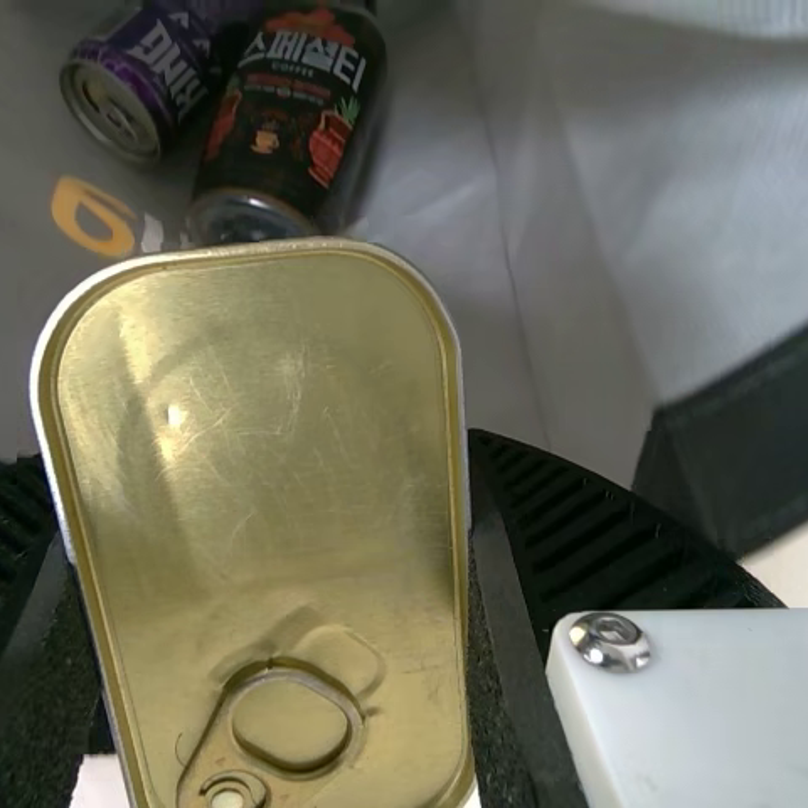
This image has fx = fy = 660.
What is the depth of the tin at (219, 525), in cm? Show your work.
True size ≈ 5.5 cm
Edges: (65, 529), (467, 521)
Size in the image = √((467 - 65)² + (529 - 521)²) = 402 px
Depth = focal length × true size / size in the image = 660 × 5.5 / 402 = 9.0 cm
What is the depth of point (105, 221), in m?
0.28
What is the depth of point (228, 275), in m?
0.09
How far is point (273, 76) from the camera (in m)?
0.28
